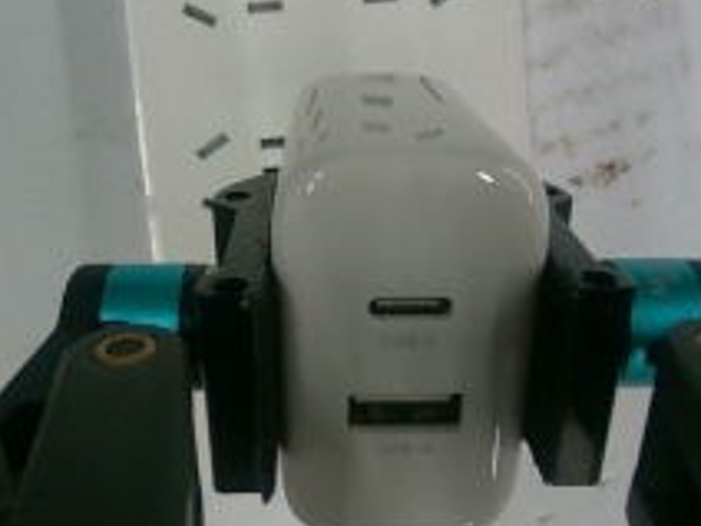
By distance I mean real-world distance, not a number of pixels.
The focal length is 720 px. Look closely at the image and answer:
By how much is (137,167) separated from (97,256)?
2.6 cm

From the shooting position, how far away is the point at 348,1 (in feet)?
0.514

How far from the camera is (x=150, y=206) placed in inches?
6.31

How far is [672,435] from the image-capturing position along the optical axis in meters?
0.068

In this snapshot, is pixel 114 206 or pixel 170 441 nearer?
pixel 170 441

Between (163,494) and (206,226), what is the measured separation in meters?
0.114

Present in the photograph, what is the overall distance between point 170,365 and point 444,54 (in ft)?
0.372

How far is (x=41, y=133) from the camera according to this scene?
18.7 cm

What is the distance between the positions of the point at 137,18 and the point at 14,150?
5.8 centimetres

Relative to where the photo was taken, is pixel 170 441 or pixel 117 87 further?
pixel 117 87

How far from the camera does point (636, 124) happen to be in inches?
7.52

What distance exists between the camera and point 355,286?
7.1 cm

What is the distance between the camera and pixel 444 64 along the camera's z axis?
0.521 ft

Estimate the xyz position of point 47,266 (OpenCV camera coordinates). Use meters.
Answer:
(-0.082, 0.001, 0.191)

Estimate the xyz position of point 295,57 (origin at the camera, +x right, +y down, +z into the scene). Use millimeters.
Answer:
(-12, -45, 158)

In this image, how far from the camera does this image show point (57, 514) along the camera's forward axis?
1.95 inches

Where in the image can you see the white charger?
(411, 358)

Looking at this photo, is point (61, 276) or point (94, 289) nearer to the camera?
point (94, 289)
